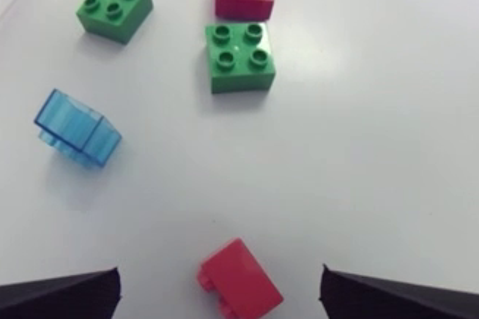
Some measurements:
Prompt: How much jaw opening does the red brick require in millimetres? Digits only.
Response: 22

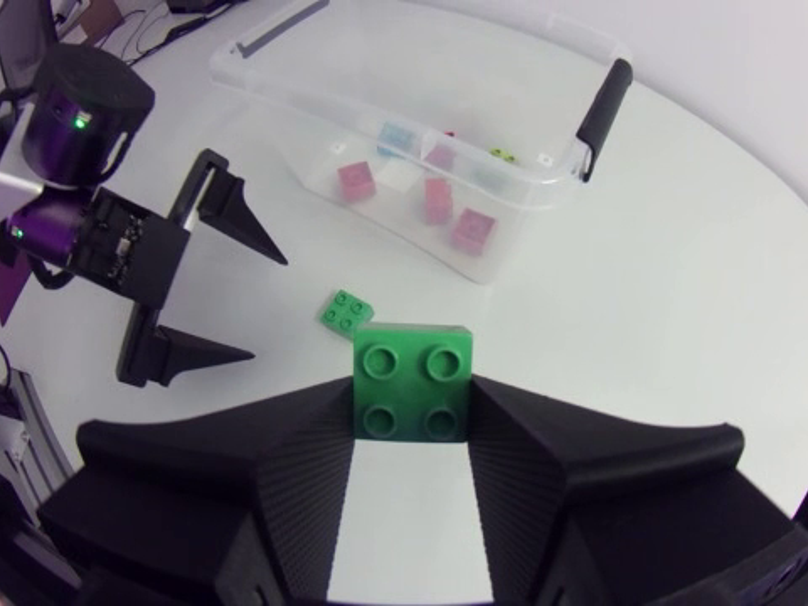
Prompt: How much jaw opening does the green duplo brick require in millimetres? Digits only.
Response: 30

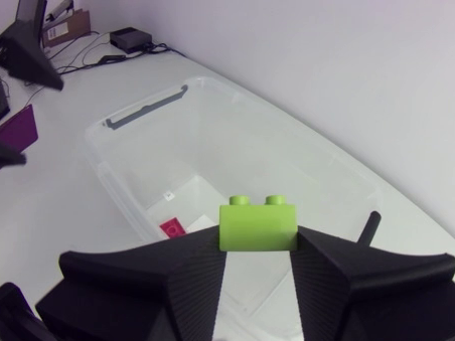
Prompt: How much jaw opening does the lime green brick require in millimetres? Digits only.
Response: 18

